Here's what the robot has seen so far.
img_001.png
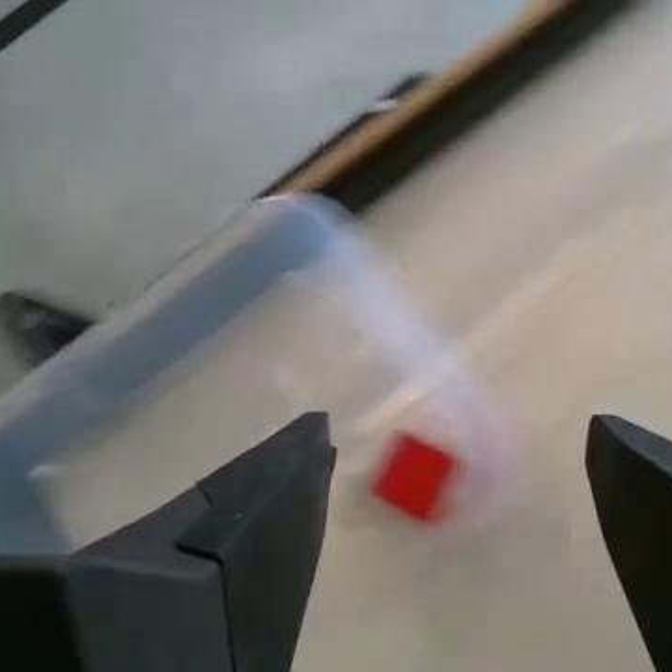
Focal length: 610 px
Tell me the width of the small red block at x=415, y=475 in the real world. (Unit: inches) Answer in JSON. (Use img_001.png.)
{"estimate_in": 1.3}
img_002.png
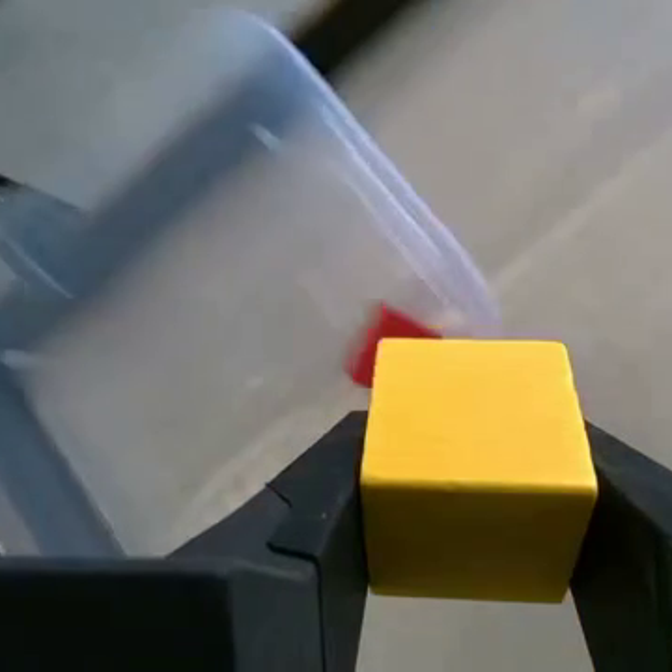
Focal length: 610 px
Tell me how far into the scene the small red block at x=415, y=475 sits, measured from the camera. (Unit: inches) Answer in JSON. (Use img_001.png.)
{"estimate_in": 10.6}
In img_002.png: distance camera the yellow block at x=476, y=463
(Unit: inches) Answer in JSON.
{"estimate_in": 3.0}
